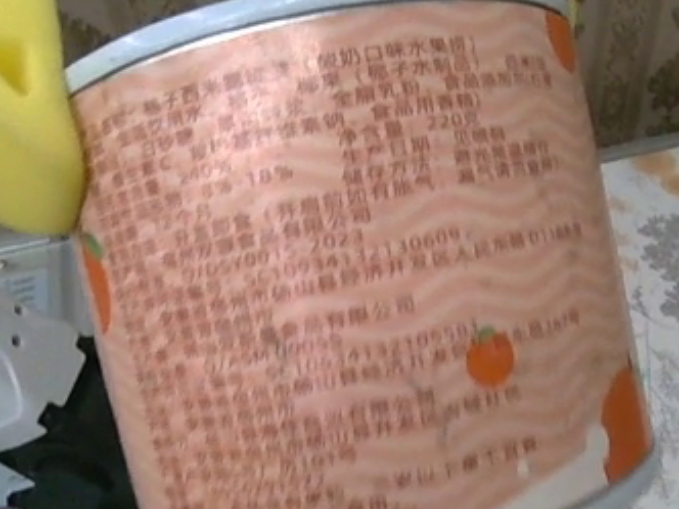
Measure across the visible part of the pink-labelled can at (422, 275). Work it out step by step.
Actual span ≈ 6.3 cm
Edge pixels: (96, 341), (610, 238)
Apparent span = √((610 - 96)² + (341 - 238)²) = 524 px
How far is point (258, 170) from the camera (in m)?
0.08
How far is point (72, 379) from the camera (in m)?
0.42
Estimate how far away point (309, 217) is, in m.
0.08
